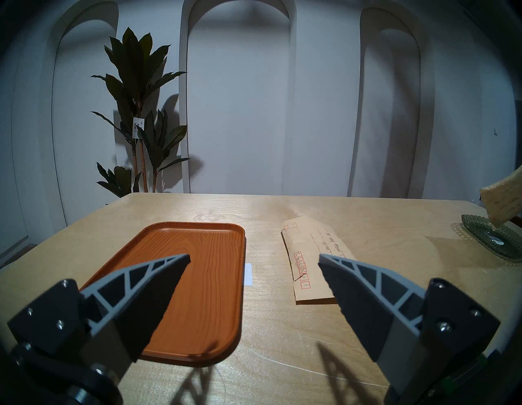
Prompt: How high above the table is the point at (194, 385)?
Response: About 0 millimeters

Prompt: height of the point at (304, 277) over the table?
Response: About 15 millimeters

